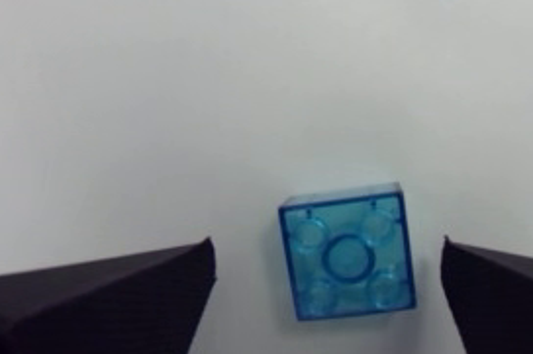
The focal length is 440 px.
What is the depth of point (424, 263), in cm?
12.4
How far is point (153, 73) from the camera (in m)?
0.131
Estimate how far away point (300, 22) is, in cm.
12.6
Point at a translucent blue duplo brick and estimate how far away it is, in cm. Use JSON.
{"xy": [341, 227], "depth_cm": 10.7}
